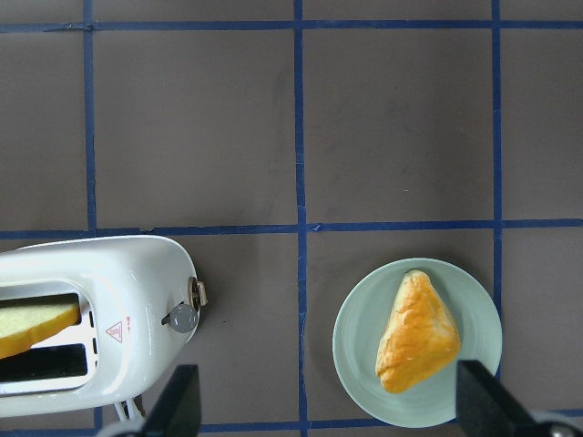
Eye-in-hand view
Question: what is distance of pixel <210, 400> to the camera
Roughly is fine. Use a full sentence.
Answer: The camera is separated from pixel <210, 400> by 505 millimetres.

Question: Is pixel <342, 87> in front of pixel <161, 312>, as seen from the camera?
Answer: No.

Question: Range to pixel <164, 127>? Roughly is fine. Use a full sentence.
Answer: In camera coordinates, pixel <164, 127> has a depth of 491 millimetres.

Question: Is pixel <277, 315> out past 300 millimetres from the camera?
Answer: Yes.

Question: If I'm looking through this camera, how far away is pixel <182, 47>? Roughly is fine. Use a full sentence.
Answer: Along the camera's viewing axis, pixel <182, 47> is 487 millimetres out.

Question: What's the camera's distance to pixel <22, 96>? Roughly is fine. Use a full sentence.
Answer: Looking through the camera, pixel <22, 96> is about 483 millimetres away.

